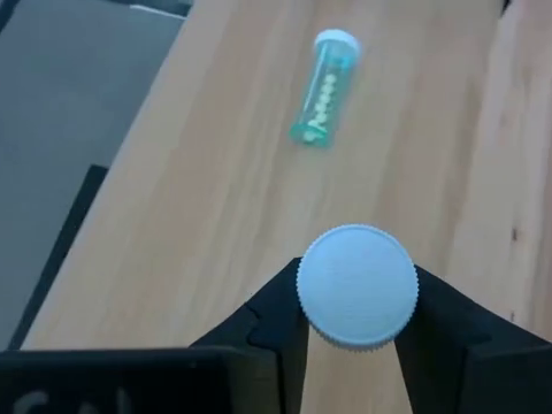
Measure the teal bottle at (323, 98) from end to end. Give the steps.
Real size ≈ 6.7 cm
Edges: (310, 146), (342, 30)
Apparent size = sqrt((342 - 310)^2 + (146 - 30)^2) = 120 px
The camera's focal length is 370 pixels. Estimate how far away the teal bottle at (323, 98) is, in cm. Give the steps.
Depth = focal length * real size / apparent size = 370 * 6.7 / 120 = 20.7 cm
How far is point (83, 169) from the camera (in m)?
1.254
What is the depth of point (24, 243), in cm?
118.7
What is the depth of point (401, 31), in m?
0.235
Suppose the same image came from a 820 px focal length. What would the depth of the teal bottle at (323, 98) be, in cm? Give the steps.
Depth = focal length * real size / apparent size = 820 * 6.7 / 120 = 45.8 cm
